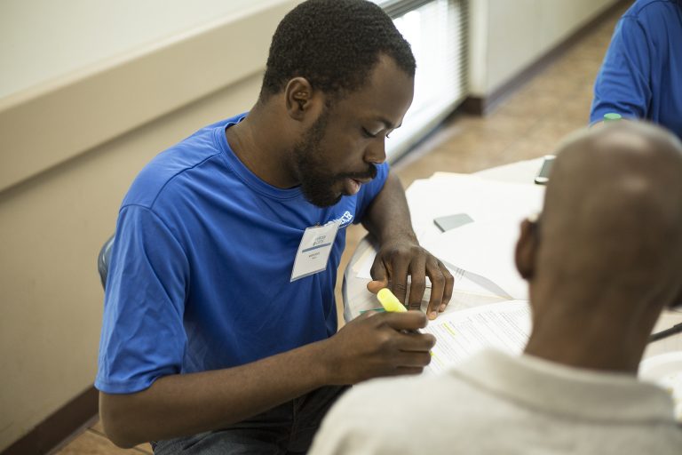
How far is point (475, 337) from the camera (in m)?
1.277
